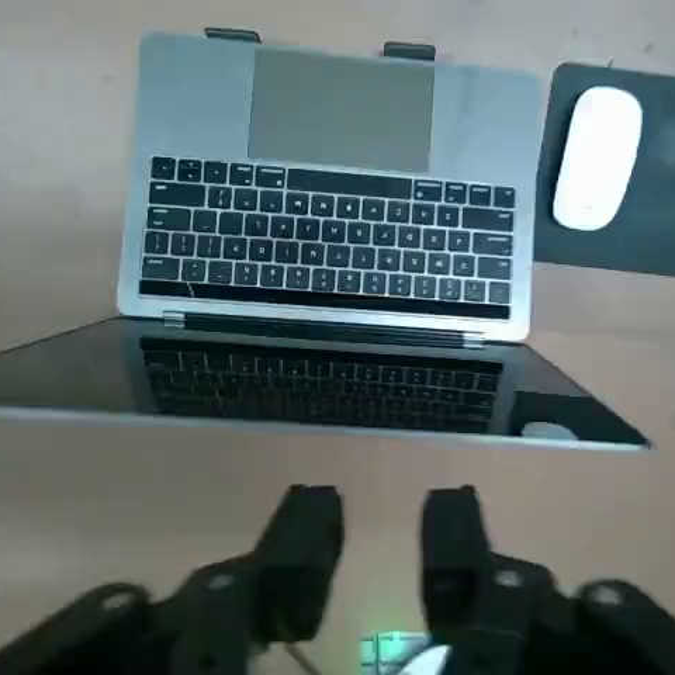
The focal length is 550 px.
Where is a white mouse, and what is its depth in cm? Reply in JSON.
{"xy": [606, 120], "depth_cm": 43.1}
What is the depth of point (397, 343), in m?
0.374
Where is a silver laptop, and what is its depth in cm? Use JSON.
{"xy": [322, 189], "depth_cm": 40.7}
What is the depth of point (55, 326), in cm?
49.5
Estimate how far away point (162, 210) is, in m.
0.398
